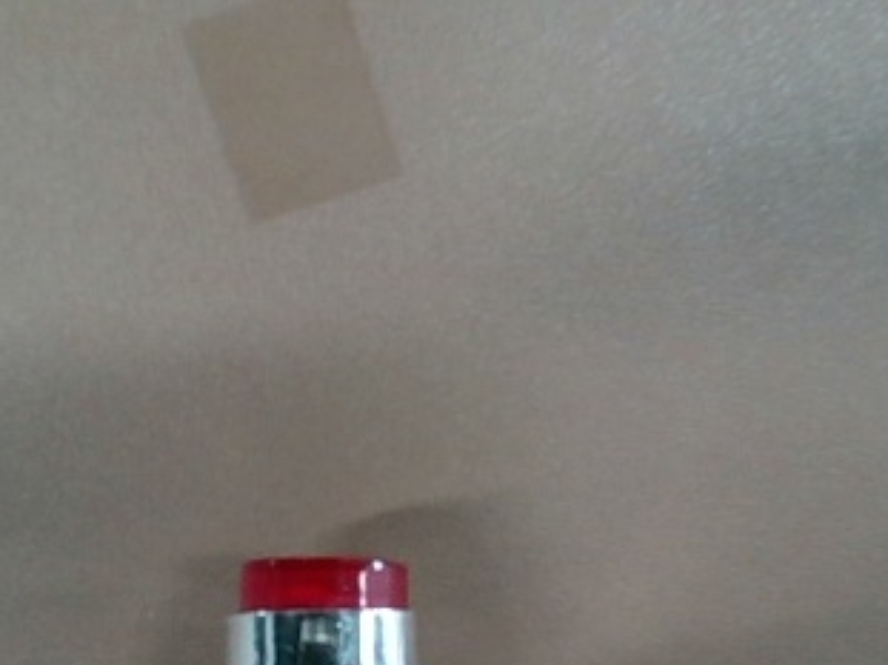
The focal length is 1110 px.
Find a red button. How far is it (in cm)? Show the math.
Pixel: (278, 583)
Opposite edges: (244, 583), (406, 583)
Size in the image = 406 − 244 = 162 px
Actual size ≈ 2.3 cm
Distance = focal length × actual size / size in the image = 1110 × 2.3 / 162 = 15.8 cm
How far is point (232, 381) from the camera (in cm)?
16.4
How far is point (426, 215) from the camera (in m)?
0.160
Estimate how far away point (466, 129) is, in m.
0.158
